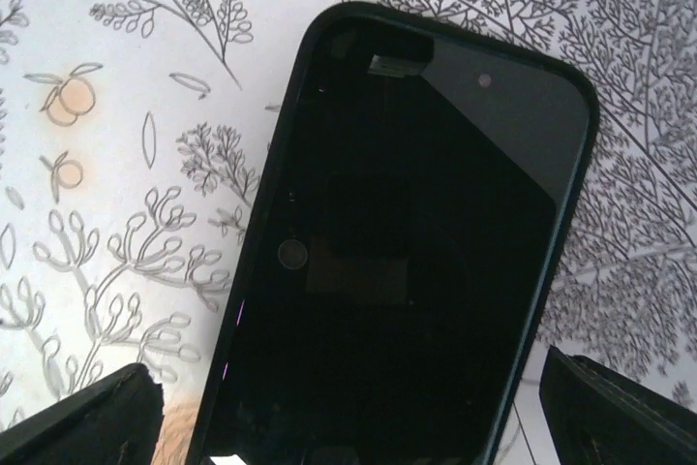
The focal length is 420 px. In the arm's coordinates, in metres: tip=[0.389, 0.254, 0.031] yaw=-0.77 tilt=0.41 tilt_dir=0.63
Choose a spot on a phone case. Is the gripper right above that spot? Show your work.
Phone case: pixel (540, 63)
Going straight down, the gripper lands at: (355, 362)
Error right in the picture: about 0.048 m
Error up in the picture: about 0.076 m
Picture right, in the arm's axes = (cos(yaw), sin(yaw)) = (cos(-0.77), sin(-0.77)) = (0.718, -0.696)
Picture up, in the arm's axes = (-sin(yaw), cos(yaw)) = (0.696, 0.718)
Move = error right * picture right + error up * picture up = 0.048 * (0.718, -0.696) + 0.076 * (0.696, 0.718) = (0.087, 0.021) m
New position = tip + move = (0.389, 0.254) + (0.087, 0.021) = (0.476, 0.275) m
Distance to move = sqrt(0.087^2 + 0.021^2) = 0.089 m
Lined up (within 0.02 m)? 0.089 >= 0.02, so no
